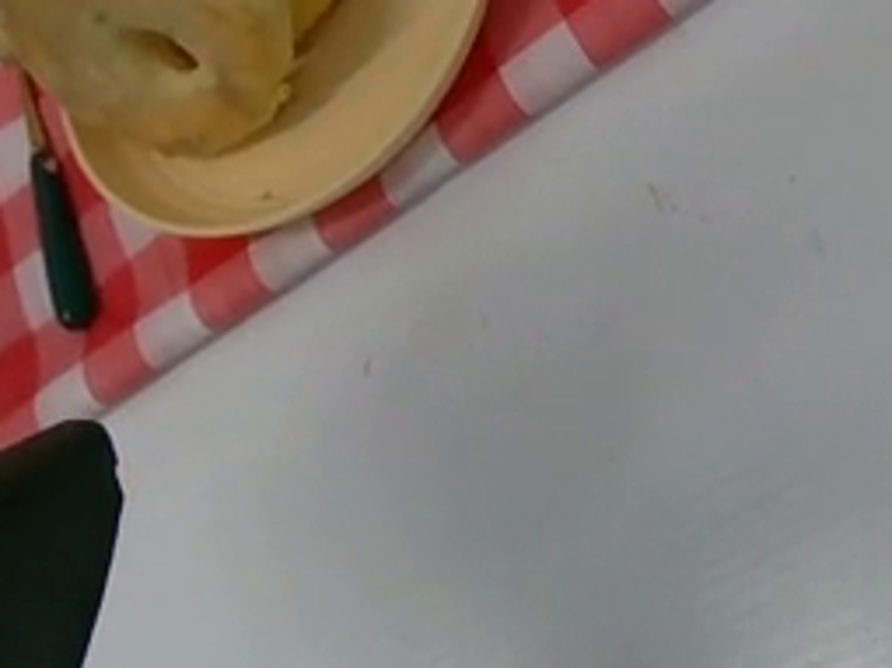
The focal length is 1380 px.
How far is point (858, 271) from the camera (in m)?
0.402
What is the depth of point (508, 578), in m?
0.429
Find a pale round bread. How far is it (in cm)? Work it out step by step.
Pixel: (148, 5)
Endpoints: (5, 12), (288, 12)
Span in the image = 288 - 5 = 283 px
Physical span ≈ 10.0 cm
Depth = focal length × physical span / span in the image = 1380 × 10.0 / 283 = 48.8 cm
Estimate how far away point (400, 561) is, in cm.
44.8
